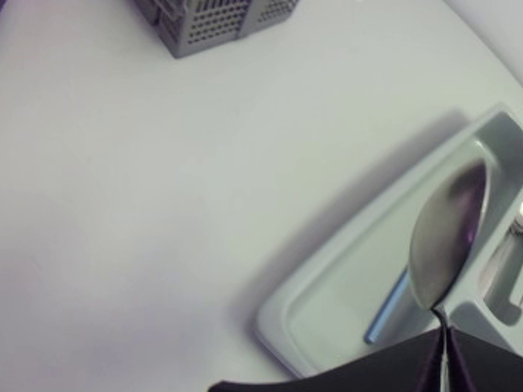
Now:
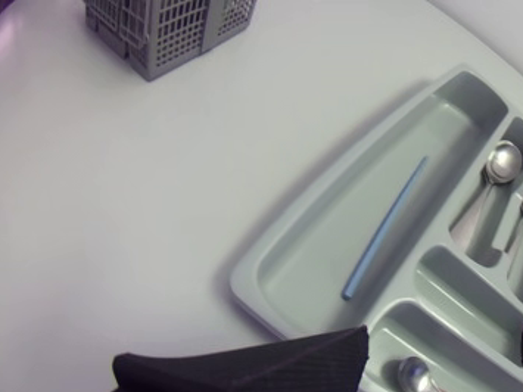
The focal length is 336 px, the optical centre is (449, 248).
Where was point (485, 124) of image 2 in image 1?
[512, 168]
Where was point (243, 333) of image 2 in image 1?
[261, 368]
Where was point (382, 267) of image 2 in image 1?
[406, 313]
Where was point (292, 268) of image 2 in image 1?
[316, 305]
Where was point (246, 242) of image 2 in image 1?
[270, 269]
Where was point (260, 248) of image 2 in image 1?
[292, 287]
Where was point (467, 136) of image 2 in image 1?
[495, 179]
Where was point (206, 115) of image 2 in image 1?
[237, 115]
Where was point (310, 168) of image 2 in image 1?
[342, 196]
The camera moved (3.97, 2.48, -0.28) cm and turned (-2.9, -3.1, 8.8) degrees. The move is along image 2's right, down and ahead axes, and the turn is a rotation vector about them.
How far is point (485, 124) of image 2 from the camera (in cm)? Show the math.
In image 1: (512, 168)
Lens distortion: too large to triangulate
Estimated depth ≈ 40.0 cm
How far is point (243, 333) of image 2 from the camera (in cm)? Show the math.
In image 1: (261, 368)
Lens distortion: too large to triangulate
Estimated depth ≈ 18.2 cm
